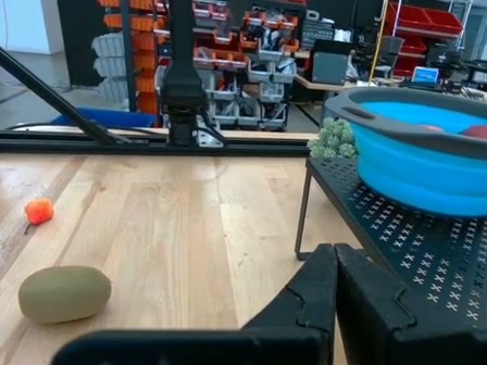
- From the camera's angle, does the large red-orange fruit at pixel 483,129 head right if it's pushed away from the olive-tan oval fruit at pixel 64,292?
(A) yes
(B) no
- (A)
- Pulling a string tight with the large red-orange fruit at pixel 483,129 as the anchor and the olive-tan oval fruit at pixel 64,292 as the far end, which way does it stretch in the image, right or left?
(A) left
(B) right
- (A)
- Scanning the photo from top to bottom, do you reach the olive-tan oval fruit at pixel 64,292 after the large red-orange fruit at pixel 483,129?
(A) yes
(B) no
- (A)
